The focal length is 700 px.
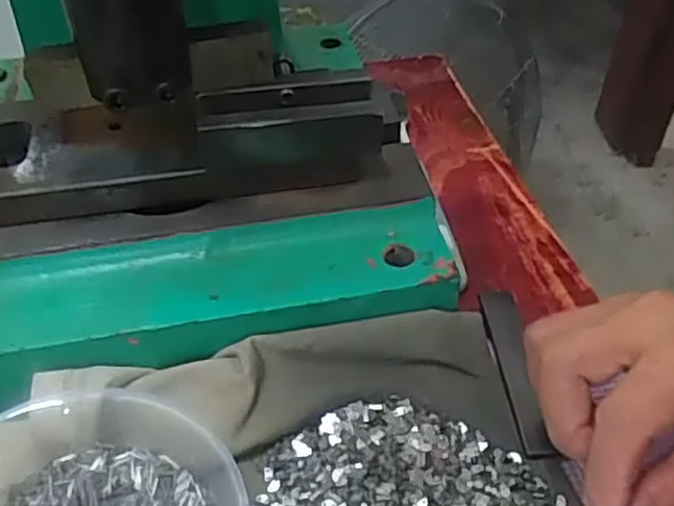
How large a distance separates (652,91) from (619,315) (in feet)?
4.643

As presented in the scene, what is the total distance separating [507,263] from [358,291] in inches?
5.07

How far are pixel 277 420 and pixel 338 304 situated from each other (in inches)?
2.31

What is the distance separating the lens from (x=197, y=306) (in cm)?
31.2

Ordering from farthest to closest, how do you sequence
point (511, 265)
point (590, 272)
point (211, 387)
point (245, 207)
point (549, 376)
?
1. point (590, 272)
2. point (511, 265)
3. point (245, 207)
4. point (211, 387)
5. point (549, 376)

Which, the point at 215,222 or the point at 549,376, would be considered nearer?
the point at 549,376

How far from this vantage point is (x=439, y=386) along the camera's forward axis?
32.5cm

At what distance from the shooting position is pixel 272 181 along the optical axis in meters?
0.345

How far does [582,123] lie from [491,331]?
159.5cm

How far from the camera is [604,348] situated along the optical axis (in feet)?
0.834

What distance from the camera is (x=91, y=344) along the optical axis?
30.5cm

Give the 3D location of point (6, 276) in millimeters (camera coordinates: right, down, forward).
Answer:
(-152, 11, 318)

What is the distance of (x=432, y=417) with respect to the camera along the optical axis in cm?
31.4

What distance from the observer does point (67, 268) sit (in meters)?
0.321

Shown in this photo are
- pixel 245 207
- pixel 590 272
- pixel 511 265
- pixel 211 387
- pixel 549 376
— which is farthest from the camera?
pixel 590 272

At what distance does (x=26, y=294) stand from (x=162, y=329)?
0.217ft

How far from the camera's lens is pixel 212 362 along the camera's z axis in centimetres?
31.3

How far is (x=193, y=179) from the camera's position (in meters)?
0.335

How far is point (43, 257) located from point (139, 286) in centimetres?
4.7

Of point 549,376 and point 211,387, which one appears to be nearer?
point 549,376

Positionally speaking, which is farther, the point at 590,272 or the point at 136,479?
the point at 590,272

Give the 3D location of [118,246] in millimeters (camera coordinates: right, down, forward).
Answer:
(-104, -3, 328)

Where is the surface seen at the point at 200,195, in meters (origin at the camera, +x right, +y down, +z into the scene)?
(-0.067, -0.028, 0.342)
